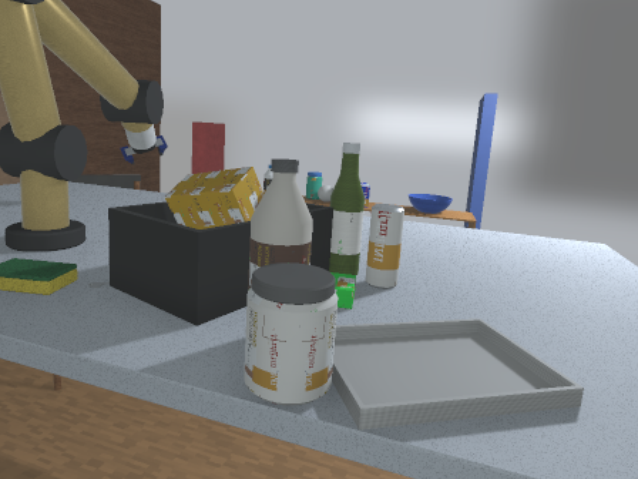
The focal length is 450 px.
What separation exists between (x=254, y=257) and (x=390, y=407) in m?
0.200

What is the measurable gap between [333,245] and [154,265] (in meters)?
0.315

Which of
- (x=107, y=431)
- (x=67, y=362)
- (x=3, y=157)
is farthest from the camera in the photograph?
(x=107, y=431)

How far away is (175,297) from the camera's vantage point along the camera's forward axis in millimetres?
579

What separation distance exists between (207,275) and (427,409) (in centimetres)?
29.7

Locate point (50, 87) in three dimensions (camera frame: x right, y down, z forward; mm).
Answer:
(-482, -271, 765)

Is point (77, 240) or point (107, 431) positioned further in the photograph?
point (107, 431)

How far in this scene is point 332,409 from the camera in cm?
42.1

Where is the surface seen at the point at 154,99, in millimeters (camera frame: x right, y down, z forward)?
(-404, -344, 1062)

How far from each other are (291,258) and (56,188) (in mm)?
591

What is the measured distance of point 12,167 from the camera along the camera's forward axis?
789 millimetres

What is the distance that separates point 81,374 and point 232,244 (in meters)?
0.225

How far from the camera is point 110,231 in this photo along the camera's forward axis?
648 millimetres

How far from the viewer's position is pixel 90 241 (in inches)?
35.25

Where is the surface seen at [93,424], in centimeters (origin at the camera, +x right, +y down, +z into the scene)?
(-84.0, 68.4, 167.3)

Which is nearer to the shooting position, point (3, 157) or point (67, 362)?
point (67, 362)

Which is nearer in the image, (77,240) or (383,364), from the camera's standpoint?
(383,364)

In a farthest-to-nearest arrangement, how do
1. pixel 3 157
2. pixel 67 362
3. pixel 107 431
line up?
pixel 107 431 → pixel 3 157 → pixel 67 362

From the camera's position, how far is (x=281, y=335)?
15.69 inches

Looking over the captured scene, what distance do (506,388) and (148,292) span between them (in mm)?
451

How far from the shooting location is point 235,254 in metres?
0.595

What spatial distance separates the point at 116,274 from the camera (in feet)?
2.149

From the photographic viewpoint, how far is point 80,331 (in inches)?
20.62
